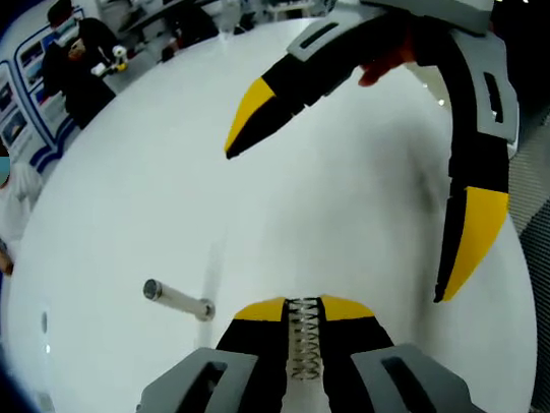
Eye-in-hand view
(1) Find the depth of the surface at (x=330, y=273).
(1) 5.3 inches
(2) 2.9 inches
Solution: 1
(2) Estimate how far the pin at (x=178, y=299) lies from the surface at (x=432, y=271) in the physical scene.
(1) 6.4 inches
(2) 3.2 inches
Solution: 1
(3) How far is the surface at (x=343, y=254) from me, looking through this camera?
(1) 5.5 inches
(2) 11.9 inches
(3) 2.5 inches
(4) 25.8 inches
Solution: 1
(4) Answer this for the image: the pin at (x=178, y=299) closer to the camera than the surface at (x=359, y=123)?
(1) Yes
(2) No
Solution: 1
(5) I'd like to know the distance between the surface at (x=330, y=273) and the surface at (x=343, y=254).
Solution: 0.6 inches
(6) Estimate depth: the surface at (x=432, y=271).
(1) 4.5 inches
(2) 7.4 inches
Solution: 1
